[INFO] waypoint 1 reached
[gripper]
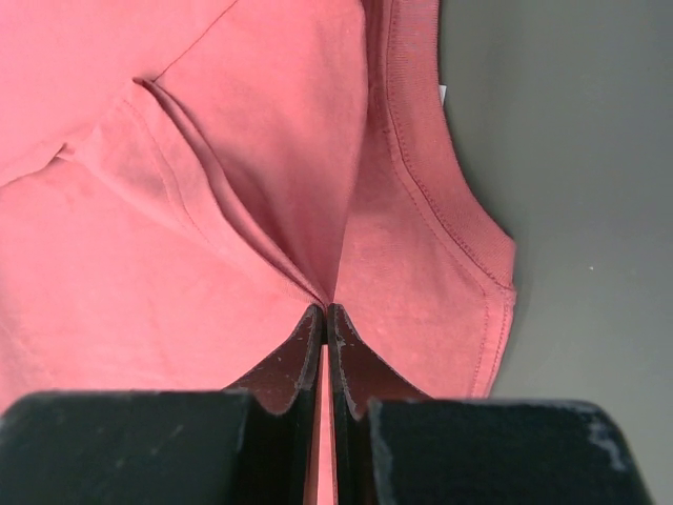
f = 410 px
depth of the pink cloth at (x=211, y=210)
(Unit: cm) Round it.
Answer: approximately 21 centimeters
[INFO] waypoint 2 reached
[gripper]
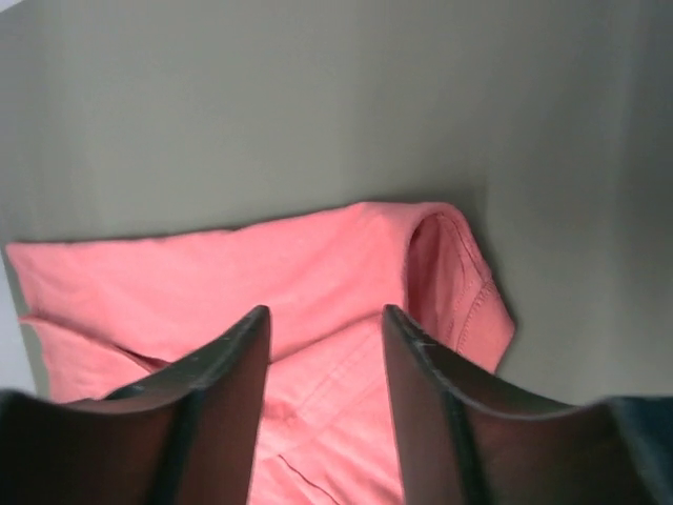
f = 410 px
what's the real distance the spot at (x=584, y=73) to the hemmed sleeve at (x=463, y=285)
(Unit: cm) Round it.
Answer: approximately 10 centimeters
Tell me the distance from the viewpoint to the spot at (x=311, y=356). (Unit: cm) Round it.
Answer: approximately 26 centimeters
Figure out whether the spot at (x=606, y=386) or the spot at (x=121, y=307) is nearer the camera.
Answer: the spot at (x=606, y=386)
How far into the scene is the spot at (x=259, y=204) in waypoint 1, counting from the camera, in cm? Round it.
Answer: approximately 21 centimeters
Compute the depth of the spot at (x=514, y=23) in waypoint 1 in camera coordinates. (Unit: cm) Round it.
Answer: approximately 16 centimeters
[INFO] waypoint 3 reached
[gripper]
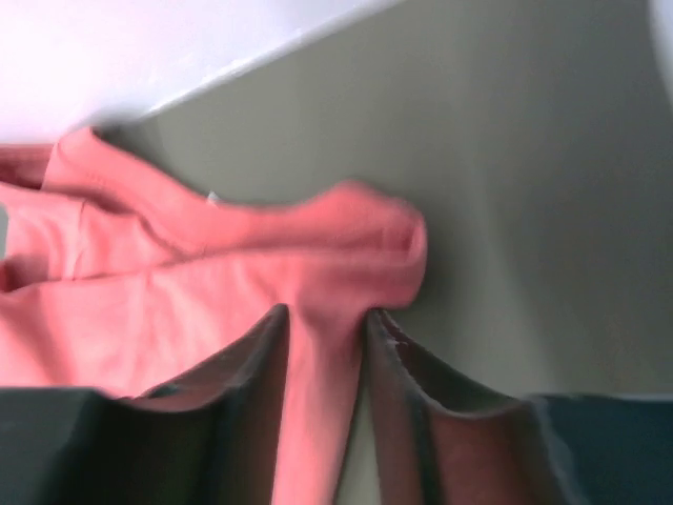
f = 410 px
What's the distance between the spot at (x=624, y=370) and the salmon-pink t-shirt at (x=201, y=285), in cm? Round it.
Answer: approximately 16 centimeters
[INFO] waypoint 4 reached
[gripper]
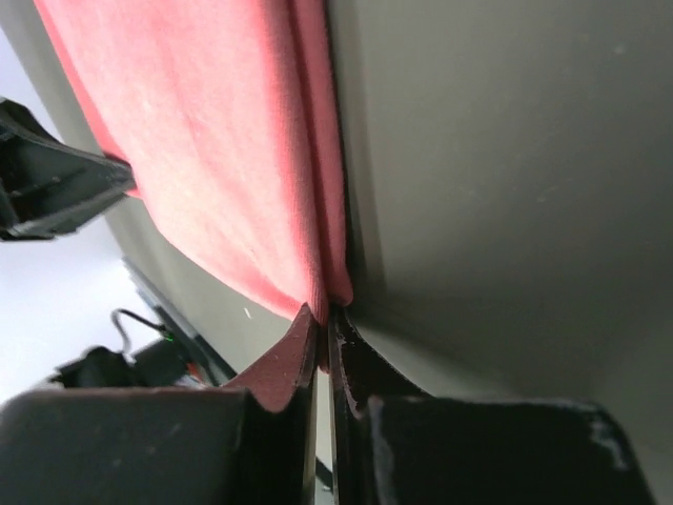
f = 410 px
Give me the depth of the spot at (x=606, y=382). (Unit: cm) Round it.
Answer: approximately 8 centimeters
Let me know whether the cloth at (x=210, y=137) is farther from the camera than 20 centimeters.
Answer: no
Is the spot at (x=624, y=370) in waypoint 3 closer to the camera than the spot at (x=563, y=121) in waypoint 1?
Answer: yes
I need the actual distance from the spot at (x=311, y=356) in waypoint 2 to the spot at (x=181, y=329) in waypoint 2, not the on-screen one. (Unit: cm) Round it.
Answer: approximately 15 centimeters
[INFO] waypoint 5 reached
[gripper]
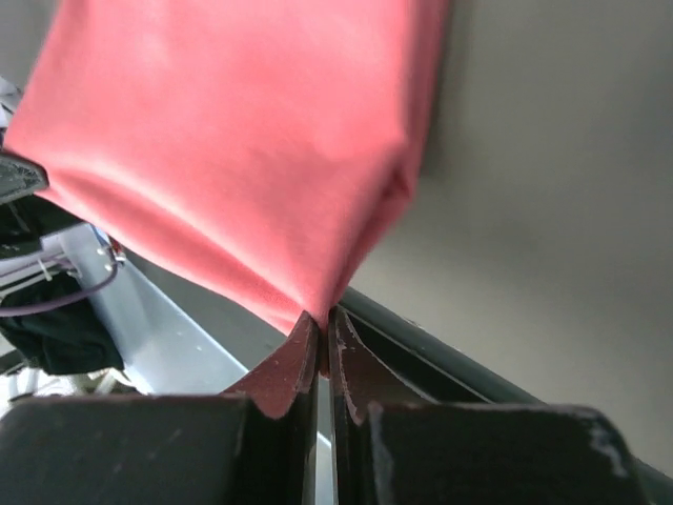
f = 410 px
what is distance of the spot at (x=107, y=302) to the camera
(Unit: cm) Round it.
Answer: approximately 69 centimeters
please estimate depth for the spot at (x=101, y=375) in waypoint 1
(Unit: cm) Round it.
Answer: approximately 35 centimeters
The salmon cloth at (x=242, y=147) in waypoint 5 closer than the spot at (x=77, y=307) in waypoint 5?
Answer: yes
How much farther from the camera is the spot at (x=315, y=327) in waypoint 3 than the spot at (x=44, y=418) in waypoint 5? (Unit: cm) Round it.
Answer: 11 centimeters
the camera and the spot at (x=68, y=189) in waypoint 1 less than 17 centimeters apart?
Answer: no
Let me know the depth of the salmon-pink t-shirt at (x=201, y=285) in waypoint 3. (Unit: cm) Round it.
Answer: approximately 18 centimeters
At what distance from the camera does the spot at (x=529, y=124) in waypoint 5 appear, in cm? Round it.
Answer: approximately 13 centimeters
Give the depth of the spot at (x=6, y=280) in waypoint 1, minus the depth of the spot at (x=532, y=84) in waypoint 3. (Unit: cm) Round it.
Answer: 23 centimeters
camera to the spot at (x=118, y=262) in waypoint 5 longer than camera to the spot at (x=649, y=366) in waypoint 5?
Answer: yes
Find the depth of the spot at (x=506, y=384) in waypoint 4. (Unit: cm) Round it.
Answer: approximately 10 centimeters
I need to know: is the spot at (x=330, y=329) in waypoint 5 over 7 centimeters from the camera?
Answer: yes
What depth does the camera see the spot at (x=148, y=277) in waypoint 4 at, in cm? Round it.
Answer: approximately 58 centimeters
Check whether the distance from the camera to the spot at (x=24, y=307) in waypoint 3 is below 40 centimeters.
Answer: yes
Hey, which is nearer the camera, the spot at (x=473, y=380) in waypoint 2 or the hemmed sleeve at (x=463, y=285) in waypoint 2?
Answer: the spot at (x=473, y=380) in waypoint 2
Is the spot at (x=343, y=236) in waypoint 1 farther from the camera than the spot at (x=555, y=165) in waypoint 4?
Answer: yes
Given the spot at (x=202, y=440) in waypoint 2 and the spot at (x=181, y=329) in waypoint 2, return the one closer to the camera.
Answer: the spot at (x=202, y=440) in waypoint 2
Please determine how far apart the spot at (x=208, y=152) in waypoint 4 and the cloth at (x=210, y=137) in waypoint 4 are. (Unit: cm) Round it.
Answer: approximately 1 centimeter
